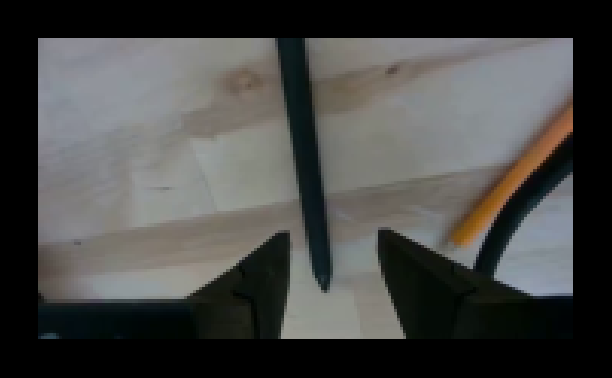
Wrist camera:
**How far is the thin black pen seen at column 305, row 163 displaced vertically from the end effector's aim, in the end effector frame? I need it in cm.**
2.6 centimetres up

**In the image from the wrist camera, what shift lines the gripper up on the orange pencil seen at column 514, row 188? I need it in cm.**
8.1 centimetres right / 1.6 centimetres up

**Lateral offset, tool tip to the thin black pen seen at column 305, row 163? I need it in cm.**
1.1 centimetres left

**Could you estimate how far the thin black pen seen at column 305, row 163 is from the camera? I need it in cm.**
12.0 centimetres

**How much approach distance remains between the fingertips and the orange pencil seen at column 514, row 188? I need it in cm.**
1.5 centimetres

